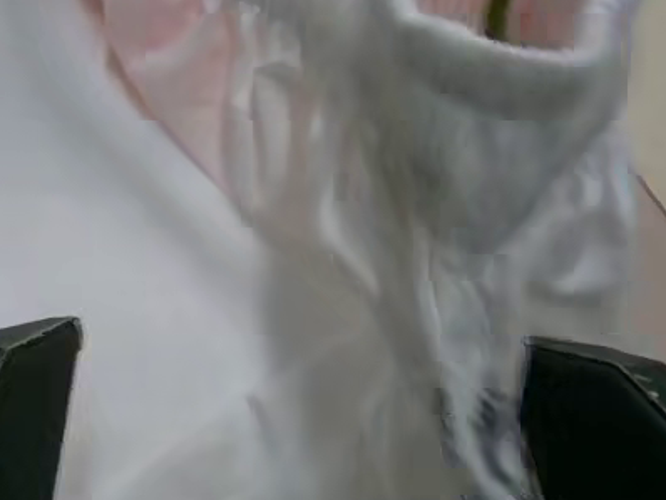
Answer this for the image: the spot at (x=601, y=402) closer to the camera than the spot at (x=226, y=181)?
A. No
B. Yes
B
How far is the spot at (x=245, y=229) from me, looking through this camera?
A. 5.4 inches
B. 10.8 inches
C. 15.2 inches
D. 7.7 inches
D
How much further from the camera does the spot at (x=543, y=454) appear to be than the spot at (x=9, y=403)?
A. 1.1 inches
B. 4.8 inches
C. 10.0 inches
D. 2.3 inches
A
